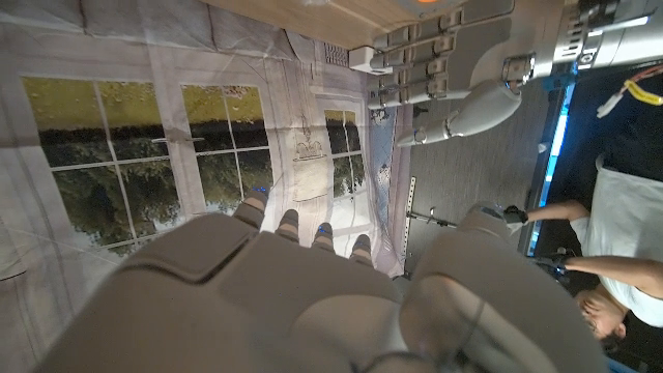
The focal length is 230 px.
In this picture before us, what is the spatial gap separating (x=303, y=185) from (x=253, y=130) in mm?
174

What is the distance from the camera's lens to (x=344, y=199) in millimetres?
710

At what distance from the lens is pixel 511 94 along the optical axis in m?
0.219

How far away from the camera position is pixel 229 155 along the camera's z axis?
47.8 cm

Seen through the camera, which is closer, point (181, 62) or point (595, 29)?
point (595, 29)

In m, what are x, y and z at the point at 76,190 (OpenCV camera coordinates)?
(-0.416, -0.007, 0.369)

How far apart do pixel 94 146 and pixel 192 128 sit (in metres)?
0.141

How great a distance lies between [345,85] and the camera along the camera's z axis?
723 millimetres

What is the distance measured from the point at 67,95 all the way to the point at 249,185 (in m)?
0.296

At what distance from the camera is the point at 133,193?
0.404 metres

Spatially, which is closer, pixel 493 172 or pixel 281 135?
pixel 281 135

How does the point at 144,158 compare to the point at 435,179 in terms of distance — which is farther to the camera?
the point at 435,179

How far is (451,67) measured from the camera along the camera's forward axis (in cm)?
25.5

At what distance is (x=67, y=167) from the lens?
0.359 meters

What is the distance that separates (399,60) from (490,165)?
5.257ft

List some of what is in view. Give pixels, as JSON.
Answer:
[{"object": "person", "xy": [611, 258]}]

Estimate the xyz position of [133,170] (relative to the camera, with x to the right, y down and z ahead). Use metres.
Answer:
(-0.354, -0.039, 0.402)

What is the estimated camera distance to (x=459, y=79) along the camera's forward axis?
251 millimetres
